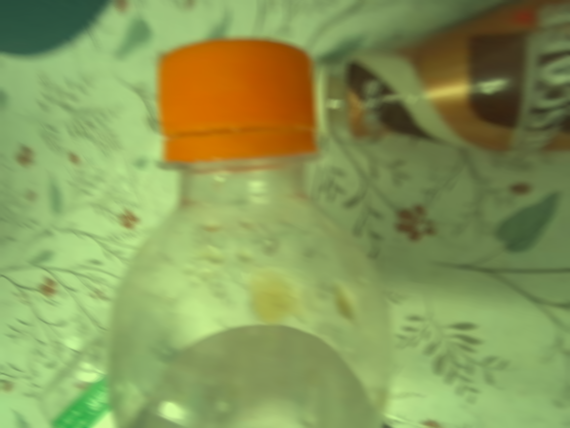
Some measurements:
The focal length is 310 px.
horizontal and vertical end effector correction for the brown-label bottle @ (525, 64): right: 91mm, up: 87mm
